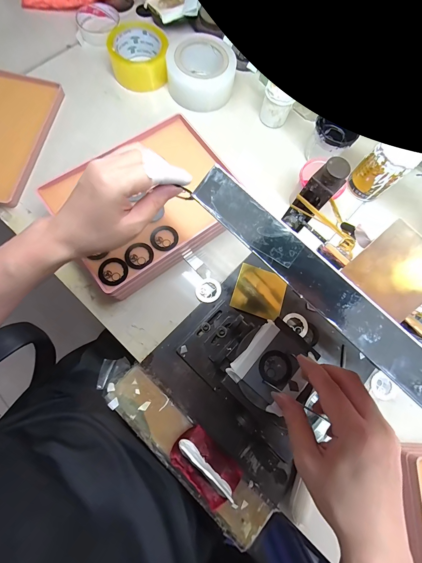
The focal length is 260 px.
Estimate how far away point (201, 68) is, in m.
0.441
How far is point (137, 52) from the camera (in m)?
0.447
